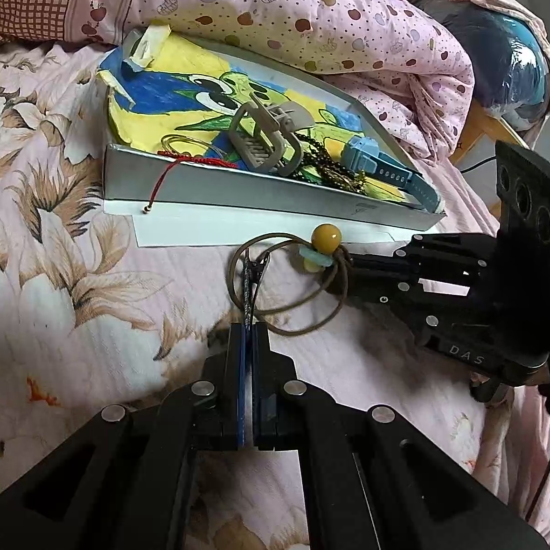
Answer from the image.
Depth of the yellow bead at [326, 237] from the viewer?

16 cm

